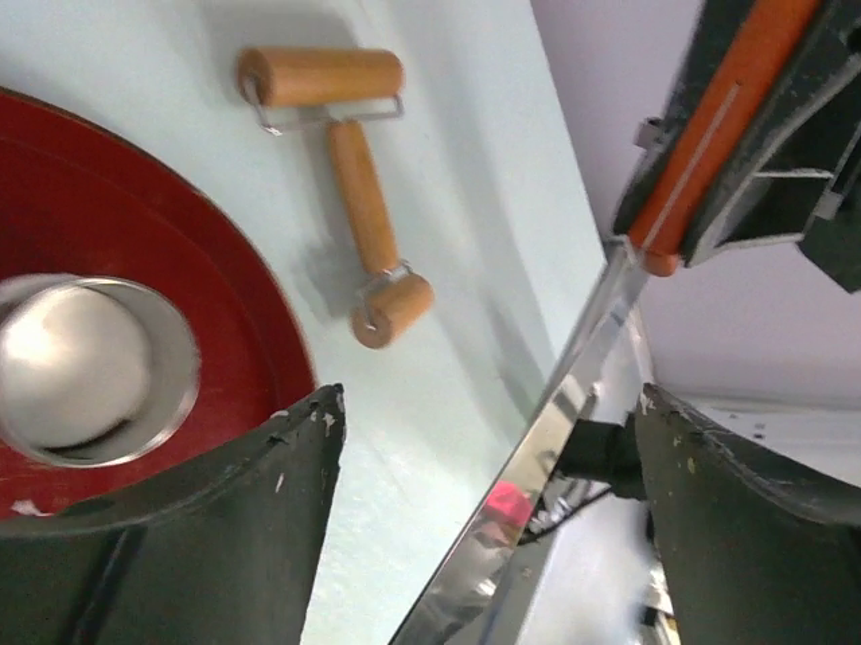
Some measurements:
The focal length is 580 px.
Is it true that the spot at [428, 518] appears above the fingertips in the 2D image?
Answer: no
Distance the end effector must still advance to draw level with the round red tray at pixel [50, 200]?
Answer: 10.2 cm
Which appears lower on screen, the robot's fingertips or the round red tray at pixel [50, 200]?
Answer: the robot's fingertips
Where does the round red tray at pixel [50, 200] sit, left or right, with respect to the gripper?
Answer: left
